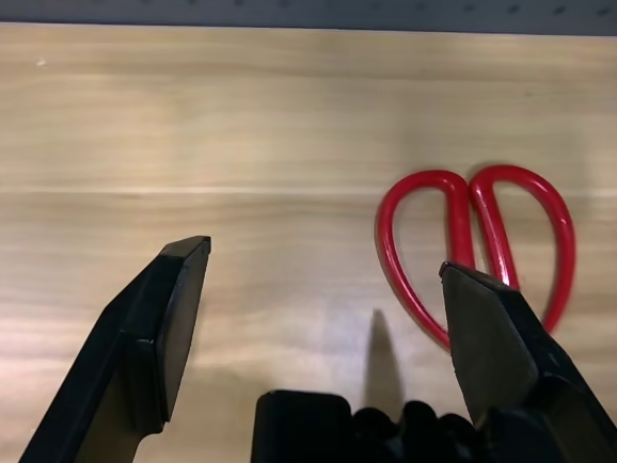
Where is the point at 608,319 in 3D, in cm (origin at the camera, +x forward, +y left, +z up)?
(16.5, -11.8, -3.5)

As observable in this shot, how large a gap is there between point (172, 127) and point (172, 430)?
0.14 metres

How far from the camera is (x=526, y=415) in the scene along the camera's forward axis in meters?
0.07

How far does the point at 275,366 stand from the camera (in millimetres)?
166

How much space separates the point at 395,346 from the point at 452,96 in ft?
0.40

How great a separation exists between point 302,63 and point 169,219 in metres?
0.10

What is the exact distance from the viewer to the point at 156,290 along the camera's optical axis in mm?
87

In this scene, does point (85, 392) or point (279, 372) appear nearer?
point (85, 392)

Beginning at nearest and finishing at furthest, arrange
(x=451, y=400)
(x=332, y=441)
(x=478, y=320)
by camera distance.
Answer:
(x=332, y=441) < (x=478, y=320) < (x=451, y=400)

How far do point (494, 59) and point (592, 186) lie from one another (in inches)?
3.03

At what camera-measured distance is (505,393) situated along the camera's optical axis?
3.41 inches

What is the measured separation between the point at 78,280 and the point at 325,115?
13.4 centimetres

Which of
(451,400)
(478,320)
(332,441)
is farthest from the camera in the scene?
(451,400)

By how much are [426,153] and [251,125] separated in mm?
83

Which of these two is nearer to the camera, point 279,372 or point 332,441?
point 332,441

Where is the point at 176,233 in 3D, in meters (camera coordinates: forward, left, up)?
(0.187, 0.058, -0.001)

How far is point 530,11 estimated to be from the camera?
213 mm

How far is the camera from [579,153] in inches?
7.49

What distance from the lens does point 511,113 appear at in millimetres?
199

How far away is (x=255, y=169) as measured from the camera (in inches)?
7.73

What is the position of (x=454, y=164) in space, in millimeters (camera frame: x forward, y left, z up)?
(192, -66, 30)

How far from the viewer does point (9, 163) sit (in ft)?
0.67

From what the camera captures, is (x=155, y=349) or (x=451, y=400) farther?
(x=451, y=400)
